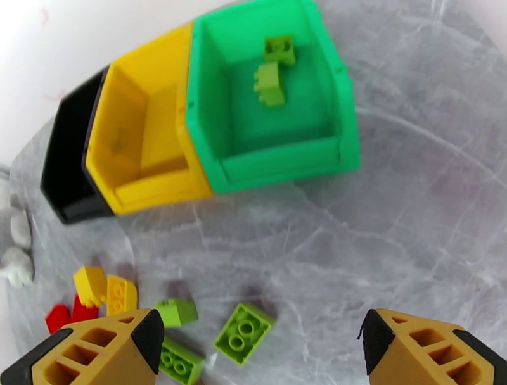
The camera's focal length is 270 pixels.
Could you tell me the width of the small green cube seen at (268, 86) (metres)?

0.025 m

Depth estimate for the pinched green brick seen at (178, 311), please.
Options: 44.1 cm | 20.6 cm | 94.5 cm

20.6 cm

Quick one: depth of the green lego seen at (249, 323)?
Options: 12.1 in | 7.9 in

7.9 in

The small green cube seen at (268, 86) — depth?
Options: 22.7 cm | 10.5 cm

22.7 cm

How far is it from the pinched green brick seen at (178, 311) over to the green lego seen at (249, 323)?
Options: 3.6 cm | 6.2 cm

6.2 cm

